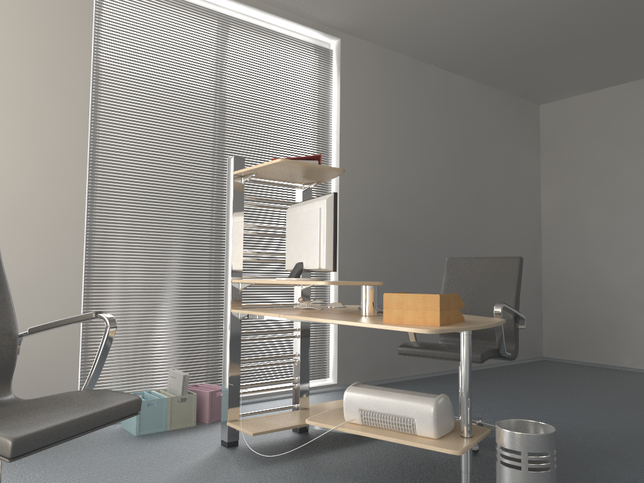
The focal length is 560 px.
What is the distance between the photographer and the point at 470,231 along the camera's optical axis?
5700 mm

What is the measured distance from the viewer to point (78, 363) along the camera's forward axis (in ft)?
10.9

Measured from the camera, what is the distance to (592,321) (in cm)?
602

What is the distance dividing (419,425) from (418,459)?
72 centimetres

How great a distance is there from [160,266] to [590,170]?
478 centimetres

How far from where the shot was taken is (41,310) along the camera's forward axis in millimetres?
3203

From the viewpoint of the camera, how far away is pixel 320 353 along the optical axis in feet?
14.8

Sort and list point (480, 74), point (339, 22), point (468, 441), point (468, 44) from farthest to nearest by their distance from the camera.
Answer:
1. point (480, 74)
2. point (468, 44)
3. point (339, 22)
4. point (468, 441)

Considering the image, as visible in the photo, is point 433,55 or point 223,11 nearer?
point 223,11

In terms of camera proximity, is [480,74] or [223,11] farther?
[480,74]

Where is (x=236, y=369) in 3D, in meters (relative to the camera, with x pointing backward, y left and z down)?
(-3.00, 0.46, 0.69)

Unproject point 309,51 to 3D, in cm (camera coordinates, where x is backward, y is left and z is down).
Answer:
(-460, 10, -156)

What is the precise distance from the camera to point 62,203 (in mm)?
3299

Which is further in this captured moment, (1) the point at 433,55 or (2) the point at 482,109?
(2) the point at 482,109

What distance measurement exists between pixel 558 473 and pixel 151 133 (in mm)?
3096

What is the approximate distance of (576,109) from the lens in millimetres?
6279

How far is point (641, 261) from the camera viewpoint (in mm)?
5662

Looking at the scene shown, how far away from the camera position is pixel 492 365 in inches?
228

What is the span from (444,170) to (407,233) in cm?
84

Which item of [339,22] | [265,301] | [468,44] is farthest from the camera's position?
[468,44]

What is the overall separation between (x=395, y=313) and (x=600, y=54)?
4.27 m

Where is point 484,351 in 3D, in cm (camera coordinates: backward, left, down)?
(-284, -83, 56)

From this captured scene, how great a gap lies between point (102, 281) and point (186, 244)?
2.01ft
